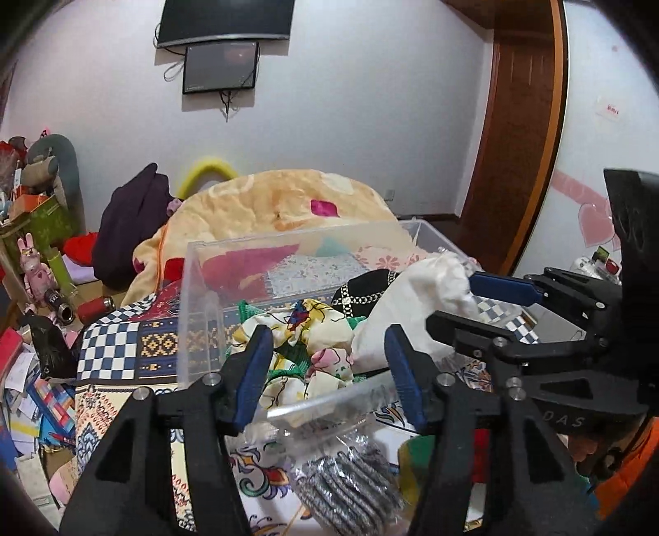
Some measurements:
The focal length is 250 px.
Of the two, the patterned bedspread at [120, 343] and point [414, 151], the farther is point [414, 151].
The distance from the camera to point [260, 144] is 133.7 cm.
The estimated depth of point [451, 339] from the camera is 12.6 cm.
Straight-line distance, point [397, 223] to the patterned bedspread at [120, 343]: 33.1 cm.
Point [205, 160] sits 125.0 cm from the camera.
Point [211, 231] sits 63.0 cm from the camera.
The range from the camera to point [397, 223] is 27.5 cm.
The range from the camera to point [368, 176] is 173.5 cm.
